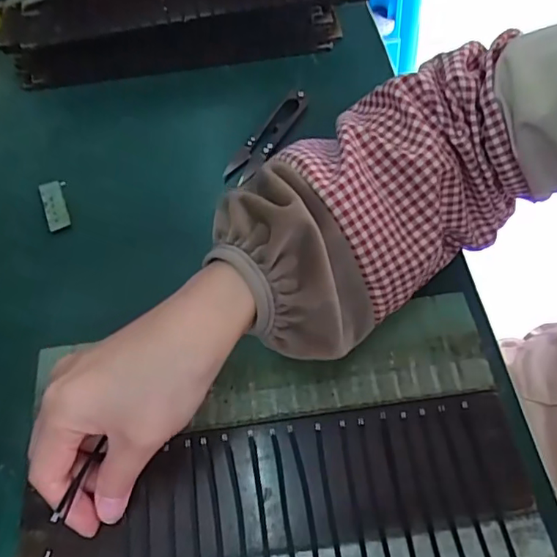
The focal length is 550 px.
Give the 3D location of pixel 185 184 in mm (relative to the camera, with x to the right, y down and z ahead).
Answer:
(-70, -71, 410)

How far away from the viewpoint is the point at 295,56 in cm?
47.8

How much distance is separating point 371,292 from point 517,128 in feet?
0.39

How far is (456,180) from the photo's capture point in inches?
12.53

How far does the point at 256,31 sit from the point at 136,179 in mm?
161

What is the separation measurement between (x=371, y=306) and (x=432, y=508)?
0.362 feet

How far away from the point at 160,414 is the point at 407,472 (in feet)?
0.45

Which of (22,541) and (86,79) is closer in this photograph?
(22,541)

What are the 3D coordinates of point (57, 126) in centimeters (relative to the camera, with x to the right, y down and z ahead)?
(-18.0, -12.4, 44.5)

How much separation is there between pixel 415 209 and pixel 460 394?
110 millimetres

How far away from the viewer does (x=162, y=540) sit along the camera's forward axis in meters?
0.28

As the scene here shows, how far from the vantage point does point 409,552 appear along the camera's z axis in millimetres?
274

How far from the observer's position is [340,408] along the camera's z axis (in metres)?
0.32

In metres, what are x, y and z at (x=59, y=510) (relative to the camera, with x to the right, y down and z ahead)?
(-0.106, 0.113, 0.265)

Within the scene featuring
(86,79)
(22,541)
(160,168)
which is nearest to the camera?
(22,541)

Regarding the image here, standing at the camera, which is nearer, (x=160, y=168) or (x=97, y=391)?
(x=97, y=391)

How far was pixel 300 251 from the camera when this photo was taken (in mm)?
275

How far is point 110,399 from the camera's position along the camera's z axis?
0.820 feet

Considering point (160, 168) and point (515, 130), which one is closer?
point (515, 130)

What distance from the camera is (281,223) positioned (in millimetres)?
275

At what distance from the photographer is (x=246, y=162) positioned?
416 mm

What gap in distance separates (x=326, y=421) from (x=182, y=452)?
0.08m

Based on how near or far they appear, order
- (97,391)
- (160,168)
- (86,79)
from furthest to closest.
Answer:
(86,79), (160,168), (97,391)
